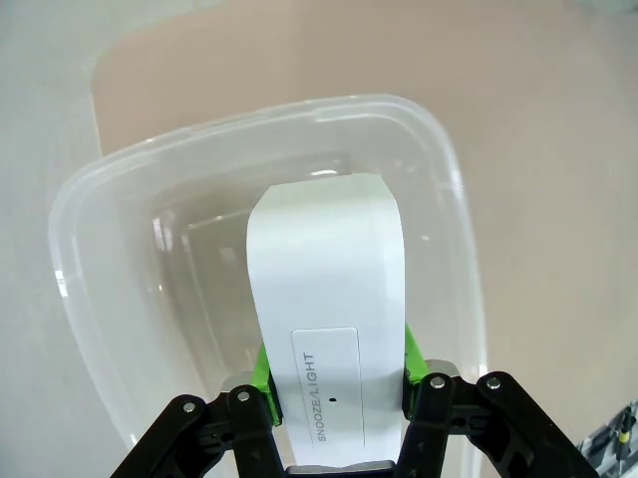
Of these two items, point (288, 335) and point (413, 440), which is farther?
point (288, 335)

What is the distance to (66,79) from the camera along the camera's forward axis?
0.217 m

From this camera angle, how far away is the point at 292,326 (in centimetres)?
10.9

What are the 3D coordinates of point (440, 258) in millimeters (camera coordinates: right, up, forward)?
(101, -12, 287)

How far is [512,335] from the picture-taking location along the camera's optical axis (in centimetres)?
31.4

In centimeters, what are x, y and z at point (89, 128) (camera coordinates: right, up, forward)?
(-17.6, 8.9, 22.9)

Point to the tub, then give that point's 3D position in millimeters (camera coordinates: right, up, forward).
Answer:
(101, 299), at (-173, -44, 249)

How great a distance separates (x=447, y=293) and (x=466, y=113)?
154mm

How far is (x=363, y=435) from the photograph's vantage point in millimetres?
128

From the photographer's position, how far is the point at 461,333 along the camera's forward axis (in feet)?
0.994

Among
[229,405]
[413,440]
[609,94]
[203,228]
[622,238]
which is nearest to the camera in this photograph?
[413,440]

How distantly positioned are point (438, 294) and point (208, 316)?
188 millimetres

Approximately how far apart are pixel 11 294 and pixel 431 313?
374 millimetres

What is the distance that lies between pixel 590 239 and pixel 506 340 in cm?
14.9

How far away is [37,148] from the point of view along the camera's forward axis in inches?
8.76

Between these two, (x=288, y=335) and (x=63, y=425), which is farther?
(x=63, y=425)

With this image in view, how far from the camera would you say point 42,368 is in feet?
0.819

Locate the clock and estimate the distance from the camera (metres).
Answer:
[325, 299], 0.105 metres

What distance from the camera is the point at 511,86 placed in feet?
0.898
